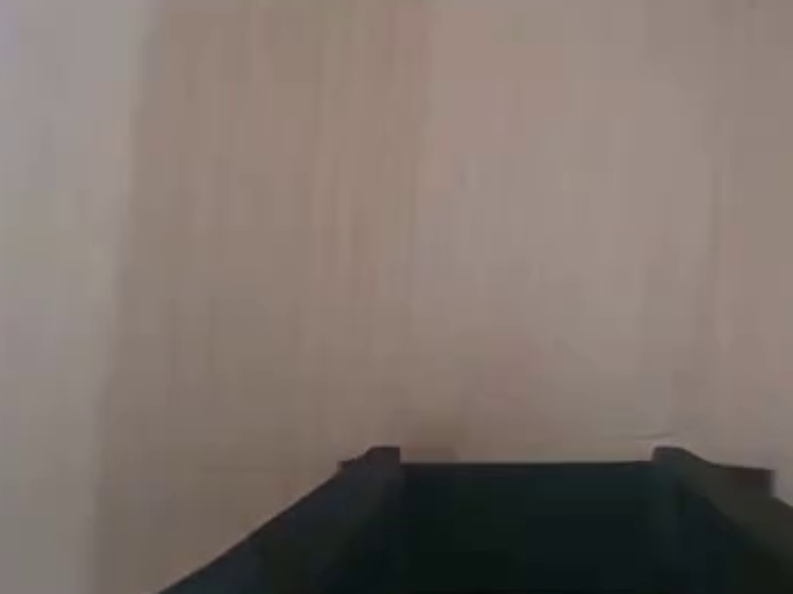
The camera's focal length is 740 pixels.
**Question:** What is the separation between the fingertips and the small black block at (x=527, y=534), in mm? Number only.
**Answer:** 4

